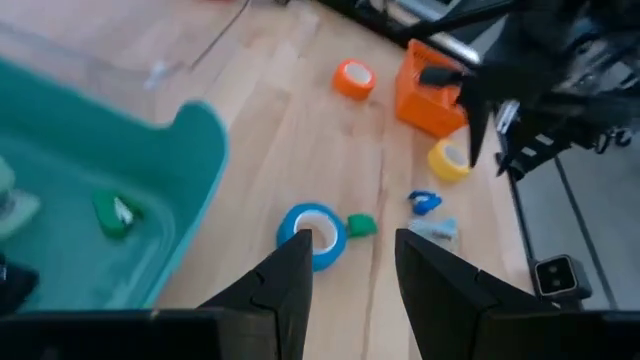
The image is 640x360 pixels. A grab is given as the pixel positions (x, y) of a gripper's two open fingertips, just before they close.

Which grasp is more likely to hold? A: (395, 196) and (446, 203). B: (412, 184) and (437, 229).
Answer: A

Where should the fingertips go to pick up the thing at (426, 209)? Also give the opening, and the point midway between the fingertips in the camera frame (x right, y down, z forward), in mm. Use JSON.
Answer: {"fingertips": [[403, 202], [444, 210]], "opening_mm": 64, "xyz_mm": [126, 29, 400]}

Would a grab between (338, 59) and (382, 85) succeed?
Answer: No

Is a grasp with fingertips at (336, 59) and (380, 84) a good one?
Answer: No

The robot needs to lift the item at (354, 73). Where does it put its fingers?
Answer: [[329, 69], [374, 97]]

